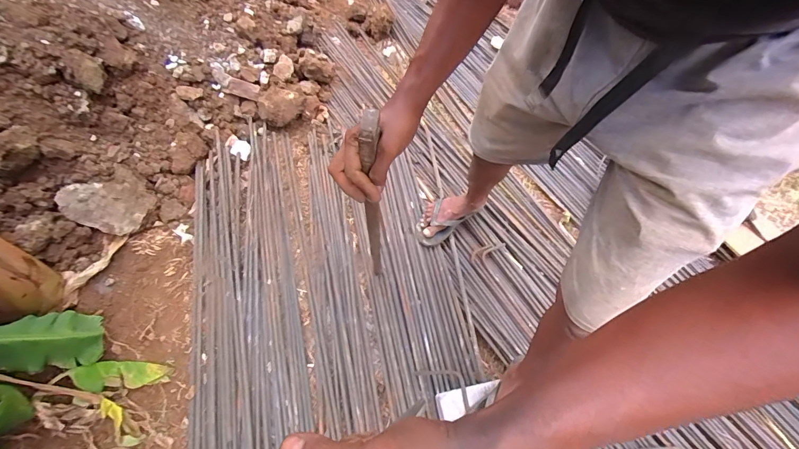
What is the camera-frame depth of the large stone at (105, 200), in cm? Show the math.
Opposite edges: (54, 200), (157, 200)
Actual size parallel to the image plane ~ 33.2 cm
Size in pixels = 157 - 54 = 103 px
Focal length ~ 370 px
Distance from the camera = focal length * actual size / size in pixels = 370 * 33.2 / 103 = 119.3 cm
